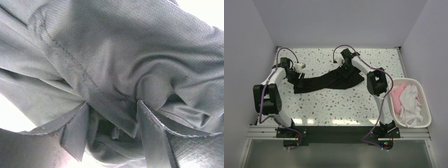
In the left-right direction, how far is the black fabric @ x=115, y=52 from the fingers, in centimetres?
right: 0.2 centimetres

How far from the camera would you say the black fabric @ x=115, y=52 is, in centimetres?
11.7 centimetres

